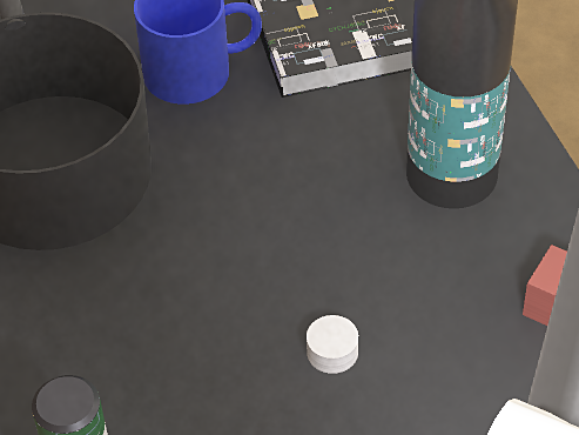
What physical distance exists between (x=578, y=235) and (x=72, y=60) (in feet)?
2.868

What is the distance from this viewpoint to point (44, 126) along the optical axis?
164.8 cm

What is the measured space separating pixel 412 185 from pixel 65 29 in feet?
1.196

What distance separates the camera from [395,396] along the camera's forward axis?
56.96 inches

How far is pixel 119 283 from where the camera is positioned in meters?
1.530

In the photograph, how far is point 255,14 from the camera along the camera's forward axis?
164.8cm

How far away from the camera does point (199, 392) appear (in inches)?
57.28

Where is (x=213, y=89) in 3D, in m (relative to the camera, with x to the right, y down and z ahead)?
(-0.076, -0.127, 1.667)

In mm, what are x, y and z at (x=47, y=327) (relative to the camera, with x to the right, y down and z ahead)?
(-218, 99, 1502)

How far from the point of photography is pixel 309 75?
165.8 centimetres

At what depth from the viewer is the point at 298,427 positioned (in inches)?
56.30

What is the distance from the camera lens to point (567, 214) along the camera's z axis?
5.143ft

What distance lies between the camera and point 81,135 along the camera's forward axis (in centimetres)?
163.9

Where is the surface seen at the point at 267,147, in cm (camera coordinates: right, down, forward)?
(-2.2, -6.8, 162.9)

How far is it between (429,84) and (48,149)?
399mm
